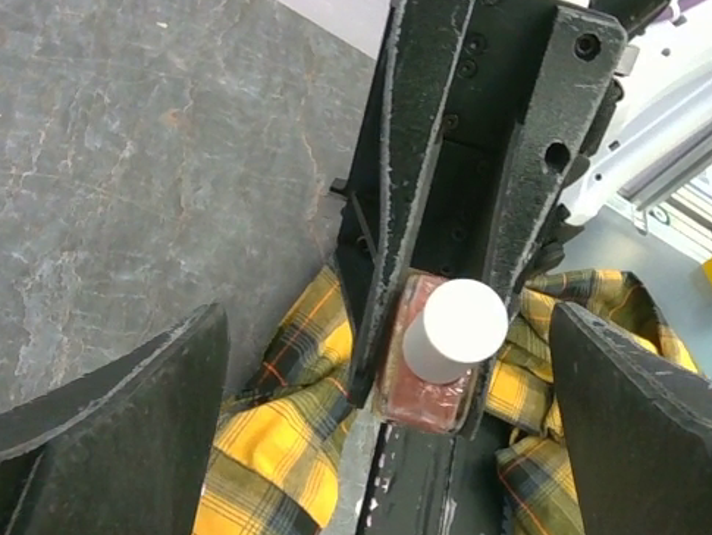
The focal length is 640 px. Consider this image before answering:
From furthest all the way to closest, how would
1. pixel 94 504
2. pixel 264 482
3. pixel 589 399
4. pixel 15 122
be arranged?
pixel 15 122, pixel 264 482, pixel 589 399, pixel 94 504

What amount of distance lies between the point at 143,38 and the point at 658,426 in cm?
63.2

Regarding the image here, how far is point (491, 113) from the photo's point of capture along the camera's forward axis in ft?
0.657

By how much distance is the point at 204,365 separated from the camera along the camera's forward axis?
5.18 inches

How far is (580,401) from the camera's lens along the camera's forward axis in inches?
4.75

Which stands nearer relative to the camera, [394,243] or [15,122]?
[394,243]

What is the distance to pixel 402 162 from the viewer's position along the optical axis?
0.176 meters

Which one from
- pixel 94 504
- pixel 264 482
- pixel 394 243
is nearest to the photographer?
pixel 94 504

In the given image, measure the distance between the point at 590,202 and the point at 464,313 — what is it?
0.428m

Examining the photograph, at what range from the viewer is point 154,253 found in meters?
0.501

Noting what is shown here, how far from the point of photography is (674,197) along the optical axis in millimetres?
944

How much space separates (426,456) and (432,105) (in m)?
0.389

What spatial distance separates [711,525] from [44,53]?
61.0cm

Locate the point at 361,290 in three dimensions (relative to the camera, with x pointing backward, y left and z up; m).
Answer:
(-0.205, -0.002, -0.007)

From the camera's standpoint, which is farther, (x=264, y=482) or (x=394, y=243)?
(x=264, y=482)

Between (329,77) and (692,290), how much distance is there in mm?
551

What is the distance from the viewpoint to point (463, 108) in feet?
0.660

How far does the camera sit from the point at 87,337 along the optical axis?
1.457 ft

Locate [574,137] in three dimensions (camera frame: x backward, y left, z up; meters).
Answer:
(-0.177, -0.063, 0.037)

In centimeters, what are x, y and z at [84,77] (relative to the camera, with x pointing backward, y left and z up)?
(-55.9, 23.6, 16.6)

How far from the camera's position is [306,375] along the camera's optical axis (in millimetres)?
455

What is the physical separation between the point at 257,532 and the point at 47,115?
0.365m

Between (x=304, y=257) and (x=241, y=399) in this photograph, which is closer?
(x=241, y=399)
